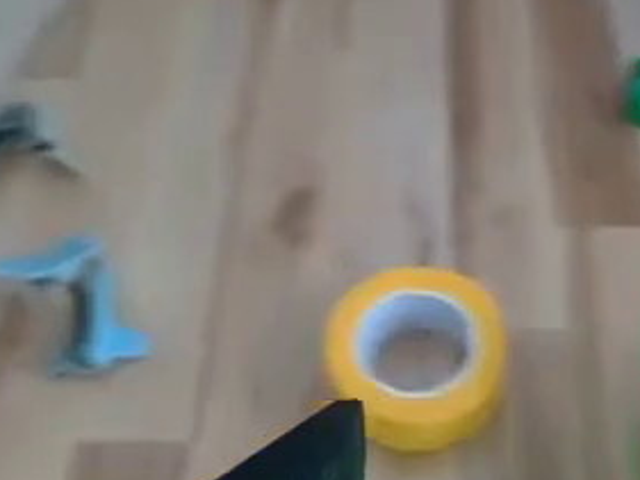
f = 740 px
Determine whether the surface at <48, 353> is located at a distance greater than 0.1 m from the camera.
yep
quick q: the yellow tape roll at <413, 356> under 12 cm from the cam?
nope
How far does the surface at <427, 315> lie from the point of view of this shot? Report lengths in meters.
Roughly 0.270 m.
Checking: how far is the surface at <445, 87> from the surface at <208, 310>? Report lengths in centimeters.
The distance is about 15.8 cm.
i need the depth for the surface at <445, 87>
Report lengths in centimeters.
Around 36.3 cm.
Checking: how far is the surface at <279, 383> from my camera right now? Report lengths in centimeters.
27.7 cm or so.
